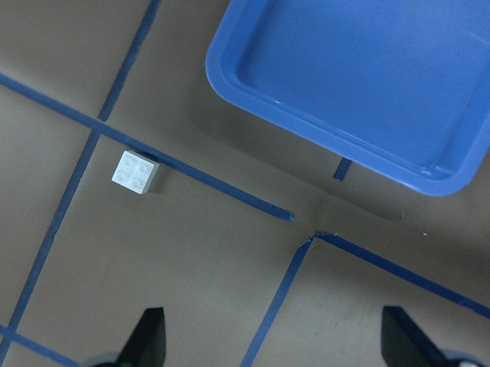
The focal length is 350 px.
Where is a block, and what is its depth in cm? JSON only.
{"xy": [135, 172], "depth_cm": 31.8}
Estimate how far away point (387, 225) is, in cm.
33.0
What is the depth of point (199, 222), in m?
0.33
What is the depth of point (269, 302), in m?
0.34
